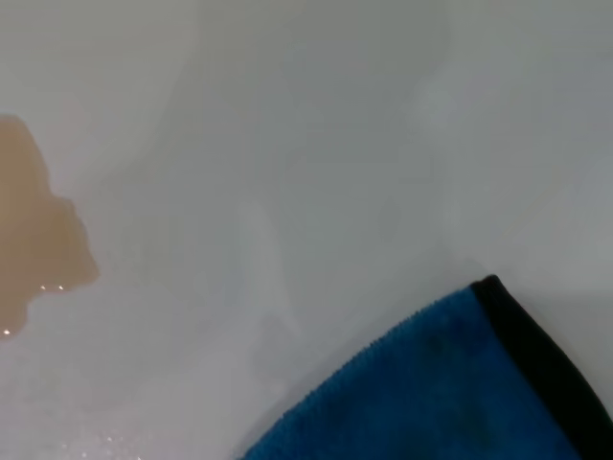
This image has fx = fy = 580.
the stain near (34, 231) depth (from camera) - 0.24m
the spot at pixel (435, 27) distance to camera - 0.26m
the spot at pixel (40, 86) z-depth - 0.24m
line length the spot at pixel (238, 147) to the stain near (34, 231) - 0.09m
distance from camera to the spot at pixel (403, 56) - 0.25m
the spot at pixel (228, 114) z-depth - 0.25m
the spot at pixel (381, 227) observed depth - 0.24m
